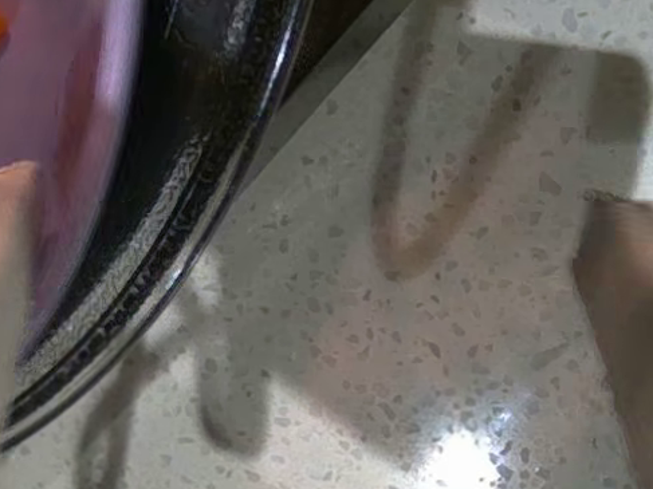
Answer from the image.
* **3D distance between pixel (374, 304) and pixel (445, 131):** 1.7 inches
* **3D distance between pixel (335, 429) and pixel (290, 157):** 2.6 inches
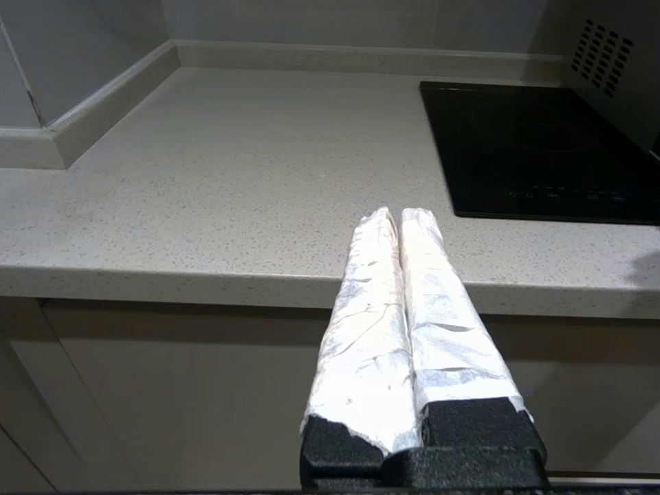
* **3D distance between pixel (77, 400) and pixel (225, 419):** 8.1 inches
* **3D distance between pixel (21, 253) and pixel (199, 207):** 6.9 inches
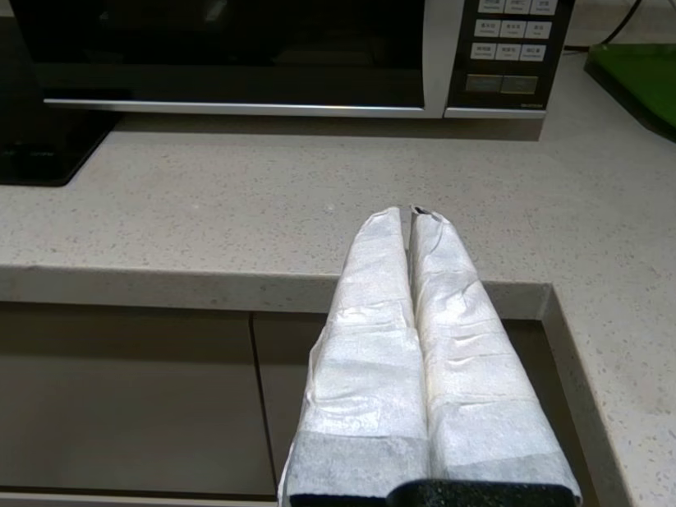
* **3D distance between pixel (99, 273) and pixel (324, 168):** 8.4 inches
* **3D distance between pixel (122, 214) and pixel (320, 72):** 8.4 inches
